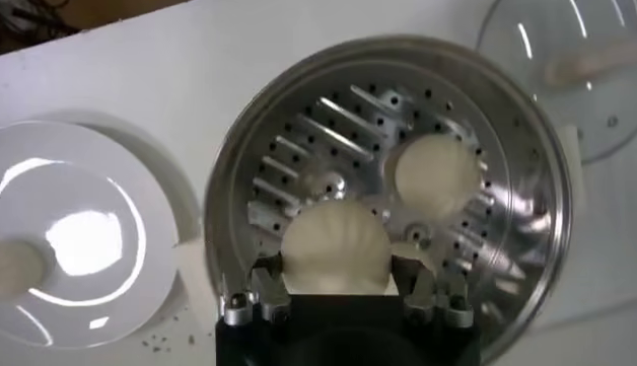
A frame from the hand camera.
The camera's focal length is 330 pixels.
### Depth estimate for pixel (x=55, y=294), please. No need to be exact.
Approximately 19 in

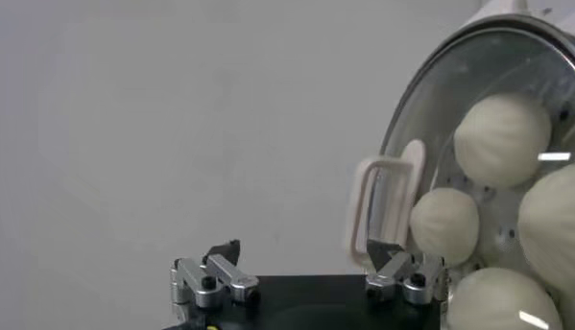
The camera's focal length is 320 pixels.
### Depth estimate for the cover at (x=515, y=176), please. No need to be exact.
Approximately 9 in

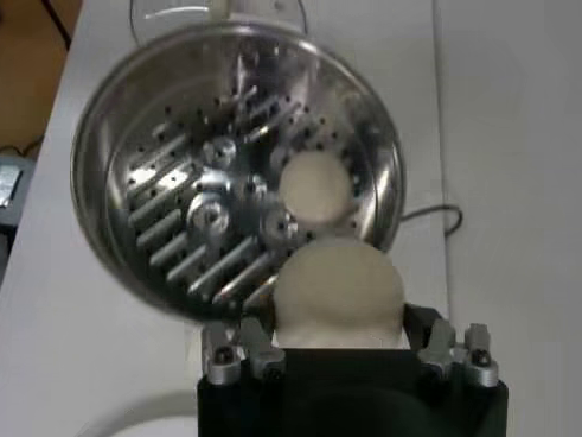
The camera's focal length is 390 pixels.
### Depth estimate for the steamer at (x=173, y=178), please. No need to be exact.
Approximately 16 in

